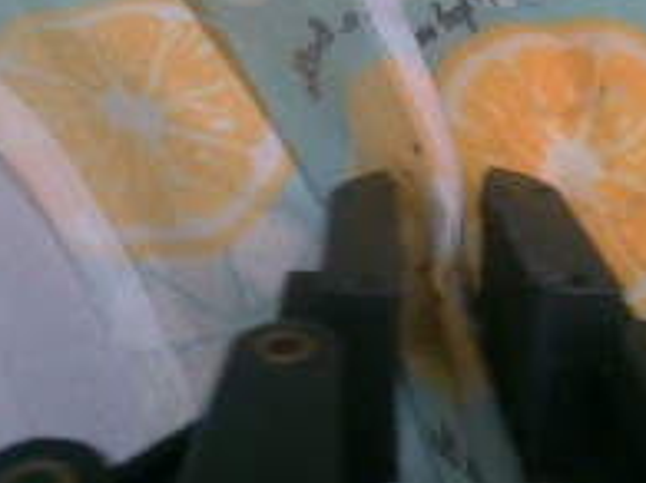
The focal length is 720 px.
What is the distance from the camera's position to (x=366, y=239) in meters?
0.085

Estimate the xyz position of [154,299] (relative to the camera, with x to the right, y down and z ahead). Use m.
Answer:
(-0.026, 0.009, 0.117)

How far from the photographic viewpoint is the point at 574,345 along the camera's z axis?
0.243 feet

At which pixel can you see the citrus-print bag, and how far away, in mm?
(601, 107), 116 mm

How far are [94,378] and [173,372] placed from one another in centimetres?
1.3

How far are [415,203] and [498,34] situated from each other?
0.043m

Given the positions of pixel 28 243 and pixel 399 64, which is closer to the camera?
pixel 399 64

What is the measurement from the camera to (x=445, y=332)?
0.302 feet

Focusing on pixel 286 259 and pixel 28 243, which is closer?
pixel 286 259

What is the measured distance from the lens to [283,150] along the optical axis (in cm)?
10.1

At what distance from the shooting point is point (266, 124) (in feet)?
0.339

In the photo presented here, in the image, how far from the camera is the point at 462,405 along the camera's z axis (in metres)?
0.090

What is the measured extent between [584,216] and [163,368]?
69 mm

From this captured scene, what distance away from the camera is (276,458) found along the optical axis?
0.059m

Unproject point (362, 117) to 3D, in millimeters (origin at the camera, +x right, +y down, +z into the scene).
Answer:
(6, -17, 99)

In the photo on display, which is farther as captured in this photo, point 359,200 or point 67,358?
point 67,358

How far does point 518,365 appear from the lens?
79 mm

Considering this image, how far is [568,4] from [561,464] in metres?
0.081
